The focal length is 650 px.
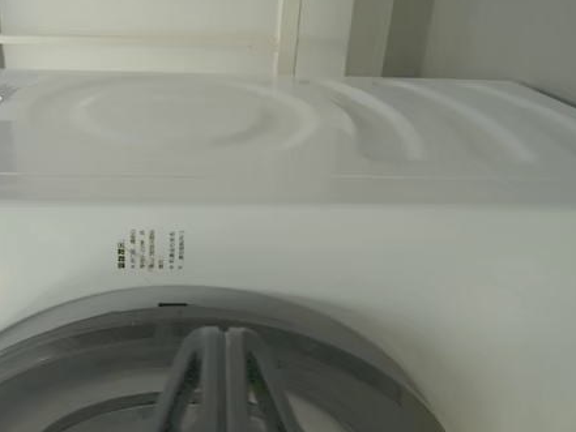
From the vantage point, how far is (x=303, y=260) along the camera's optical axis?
1.438ft

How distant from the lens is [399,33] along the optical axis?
110.8 cm

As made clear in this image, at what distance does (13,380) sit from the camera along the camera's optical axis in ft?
1.262

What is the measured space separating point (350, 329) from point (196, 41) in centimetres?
79.9

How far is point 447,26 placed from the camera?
107.5 centimetres

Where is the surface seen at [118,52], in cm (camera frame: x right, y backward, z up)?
(-29.9, -111.2, 28.8)

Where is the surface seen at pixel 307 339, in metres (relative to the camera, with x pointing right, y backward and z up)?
(0.012, -0.411, -0.080)

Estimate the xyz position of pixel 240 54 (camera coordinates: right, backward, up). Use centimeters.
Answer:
(-8.5, -115.2, 28.8)

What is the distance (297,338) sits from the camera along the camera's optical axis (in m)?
0.409

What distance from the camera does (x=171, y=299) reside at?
0.411m

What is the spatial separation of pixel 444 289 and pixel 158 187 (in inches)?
8.30

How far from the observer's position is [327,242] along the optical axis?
0.436 m

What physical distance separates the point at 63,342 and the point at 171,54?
2.741 feet

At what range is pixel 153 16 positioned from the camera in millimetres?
1105

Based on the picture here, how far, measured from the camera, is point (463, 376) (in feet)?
1.632

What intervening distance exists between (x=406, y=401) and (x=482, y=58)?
644mm

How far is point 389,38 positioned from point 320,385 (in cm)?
79.7
